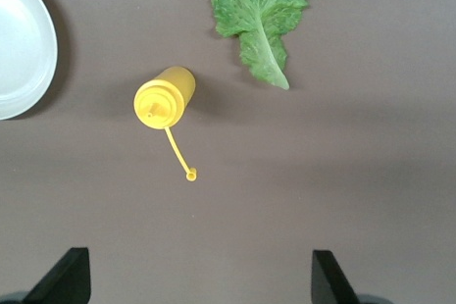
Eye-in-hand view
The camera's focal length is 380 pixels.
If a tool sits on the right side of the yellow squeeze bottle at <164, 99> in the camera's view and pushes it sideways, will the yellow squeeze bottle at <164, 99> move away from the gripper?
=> yes
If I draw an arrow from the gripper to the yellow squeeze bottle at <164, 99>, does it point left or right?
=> left
